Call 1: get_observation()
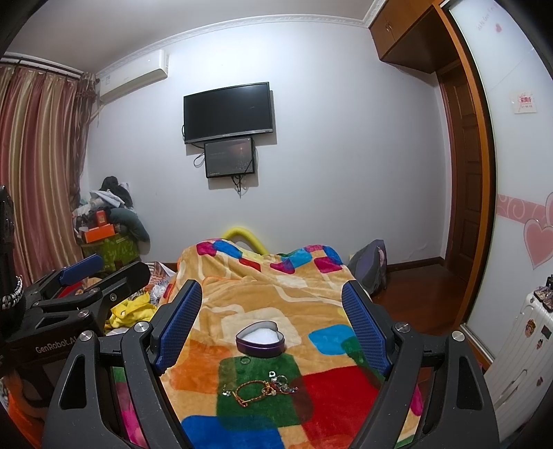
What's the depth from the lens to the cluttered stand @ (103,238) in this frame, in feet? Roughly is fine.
4

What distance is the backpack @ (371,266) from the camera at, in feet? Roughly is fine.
5

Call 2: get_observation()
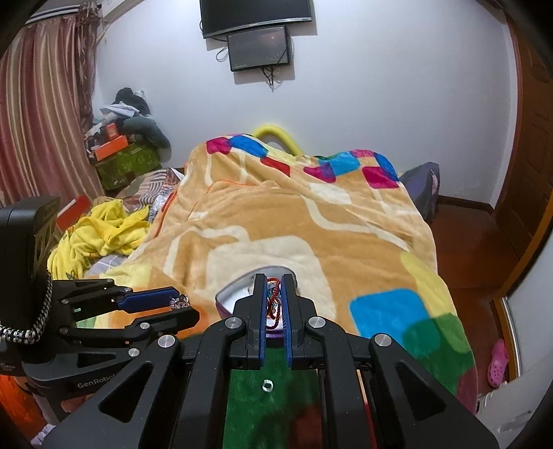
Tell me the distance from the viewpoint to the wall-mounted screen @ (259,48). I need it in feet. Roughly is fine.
3

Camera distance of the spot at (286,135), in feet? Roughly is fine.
4

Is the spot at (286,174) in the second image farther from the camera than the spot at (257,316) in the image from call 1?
Yes

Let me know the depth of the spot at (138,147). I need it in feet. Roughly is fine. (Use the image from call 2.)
5

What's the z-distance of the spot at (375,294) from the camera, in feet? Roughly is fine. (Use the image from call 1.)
5

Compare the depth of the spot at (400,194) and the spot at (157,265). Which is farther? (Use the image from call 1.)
spot at (400,194)

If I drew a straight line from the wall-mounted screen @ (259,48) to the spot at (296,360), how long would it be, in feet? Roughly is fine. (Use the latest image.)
5

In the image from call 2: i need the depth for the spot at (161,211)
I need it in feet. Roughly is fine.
2

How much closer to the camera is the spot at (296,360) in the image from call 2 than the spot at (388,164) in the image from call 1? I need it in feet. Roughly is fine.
5

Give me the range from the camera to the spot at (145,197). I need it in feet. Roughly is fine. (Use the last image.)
3

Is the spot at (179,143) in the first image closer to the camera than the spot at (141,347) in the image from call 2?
No

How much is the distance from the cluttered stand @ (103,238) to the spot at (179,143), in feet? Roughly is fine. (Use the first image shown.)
3

